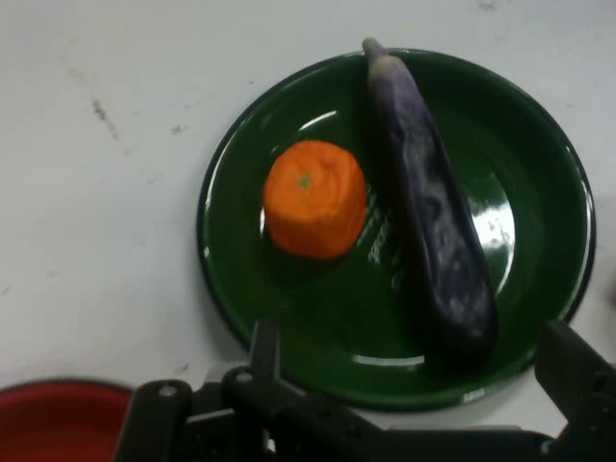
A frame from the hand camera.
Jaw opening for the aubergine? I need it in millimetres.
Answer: 36
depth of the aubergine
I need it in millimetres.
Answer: 326
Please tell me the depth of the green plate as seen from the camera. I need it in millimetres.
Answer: 350
